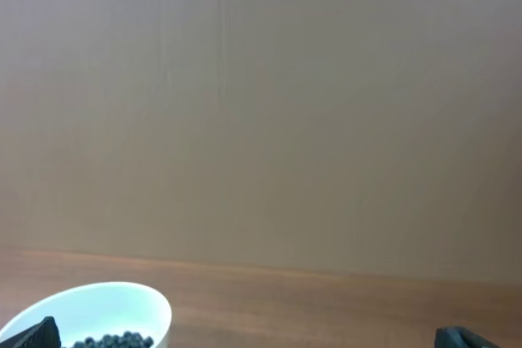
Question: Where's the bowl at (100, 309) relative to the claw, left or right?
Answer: left

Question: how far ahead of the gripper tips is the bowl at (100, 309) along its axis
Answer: 11.7 in

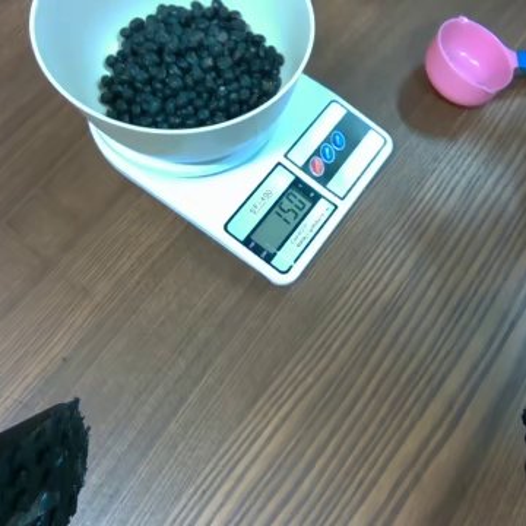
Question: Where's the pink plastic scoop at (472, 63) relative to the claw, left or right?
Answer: right

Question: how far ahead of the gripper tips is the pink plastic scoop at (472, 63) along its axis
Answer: 14.5 in

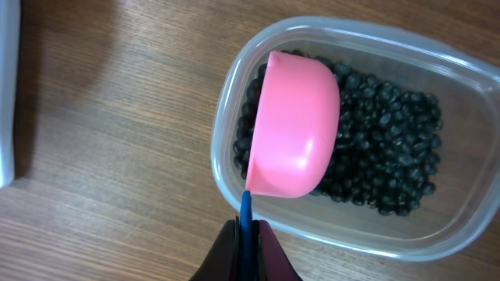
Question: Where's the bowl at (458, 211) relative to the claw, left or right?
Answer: right

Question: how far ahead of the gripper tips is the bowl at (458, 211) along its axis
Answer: 4.0 in

